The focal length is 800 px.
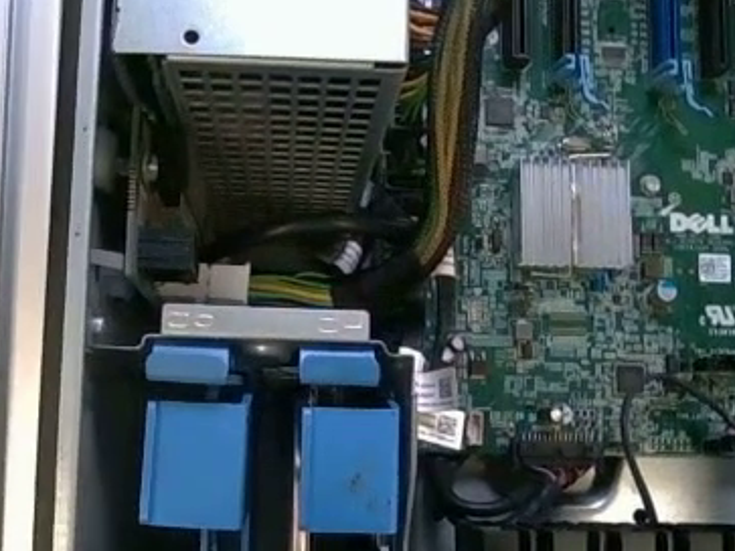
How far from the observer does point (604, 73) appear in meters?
0.337

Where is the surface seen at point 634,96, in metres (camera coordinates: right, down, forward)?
(0.107, -0.071, 0.336)

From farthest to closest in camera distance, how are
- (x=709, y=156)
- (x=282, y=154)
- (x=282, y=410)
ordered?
(x=709, y=156)
(x=282, y=154)
(x=282, y=410)

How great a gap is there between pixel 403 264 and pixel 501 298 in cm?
8.5

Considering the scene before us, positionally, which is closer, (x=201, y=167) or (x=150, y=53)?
(x=150, y=53)

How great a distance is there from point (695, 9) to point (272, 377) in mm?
262

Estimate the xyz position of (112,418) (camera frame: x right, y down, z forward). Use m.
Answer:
(-0.055, 0.031, 0.167)

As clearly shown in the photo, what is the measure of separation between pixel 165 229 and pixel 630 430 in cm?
20.6

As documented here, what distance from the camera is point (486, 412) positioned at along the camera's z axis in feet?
1.000

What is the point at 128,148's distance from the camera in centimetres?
19.3

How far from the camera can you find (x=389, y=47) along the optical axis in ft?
0.566

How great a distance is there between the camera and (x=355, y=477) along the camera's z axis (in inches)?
6.41

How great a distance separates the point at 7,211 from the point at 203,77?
188mm

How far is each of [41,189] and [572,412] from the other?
233 mm

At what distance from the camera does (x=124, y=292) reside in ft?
0.577

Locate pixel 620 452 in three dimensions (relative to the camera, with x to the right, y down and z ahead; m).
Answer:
(0.097, 0.068, 0.307)

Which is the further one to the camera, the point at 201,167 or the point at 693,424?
the point at 693,424

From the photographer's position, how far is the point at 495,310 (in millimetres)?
313

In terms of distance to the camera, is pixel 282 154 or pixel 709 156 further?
pixel 709 156

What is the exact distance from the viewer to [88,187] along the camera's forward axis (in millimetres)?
156

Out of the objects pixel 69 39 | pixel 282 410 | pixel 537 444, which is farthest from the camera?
pixel 537 444

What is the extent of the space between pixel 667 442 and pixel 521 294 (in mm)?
80

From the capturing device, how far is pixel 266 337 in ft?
0.548
